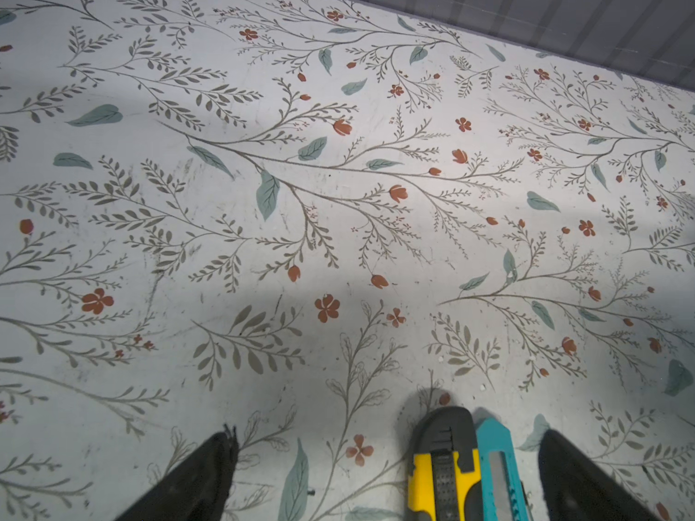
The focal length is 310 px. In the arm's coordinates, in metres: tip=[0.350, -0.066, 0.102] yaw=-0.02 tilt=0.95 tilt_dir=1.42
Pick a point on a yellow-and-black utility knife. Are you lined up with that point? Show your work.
Yellow-and-black utility knife: at (444, 474)
Spot straight below the gripper: (352, 448)
Gap right in the image: about 0.046 m
Gap up in the image: about -0.011 m
Image right, in the arm's axes = (cos(yaw), sin(yaw)) = (cos(-0.02), sin(-0.02)) = (1.000, -0.020)
Image up, in the arm's axes = (-sin(yaw), cos(yaw)) = (0.020, 1.000)
Move = gap right * image right + gap up * image up = 0.046 * (1.000, -0.020) + (-0.011) * (0.020, 1.000) = (0.046, -0.012) m
New position = tip + move = (0.350, -0.066) + (0.046, -0.012) = (0.396, -0.078) m
Length of the move = sqrt(0.046^2 + (-0.012)^2) = 0.048 m
Lined up (within 0.02 m)? 0.048 >= 0.02, so no
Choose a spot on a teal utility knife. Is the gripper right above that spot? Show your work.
Teal utility knife: at (497, 474)
Spot straight below the gripper: (352, 448)
Gap right in the image: about 0.085 m
Gap up in the image: about -0.013 m
Image right, in the arm's axes = (cos(yaw), sin(yaw)) = (cos(-0.02), sin(-0.02)) = (1.000, -0.020)
Image up, in the arm's axes = (-sin(yaw), cos(yaw)) = (0.020, 1.000)
Move = gap right * image right + gap up * image up = 0.085 * (1.000, -0.020) + (-0.013) * (0.020, 1.000) = (0.085, -0.015) m
New position = tip + move = (0.350, -0.066) + (0.085, -0.015) = (0.435, -0.081) m
Length of the move = sqrt(0.085^2 + (-0.015)^2) = 0.086 m
Lined up (within 0.02 m)? 0.086 >= 0.02, so no
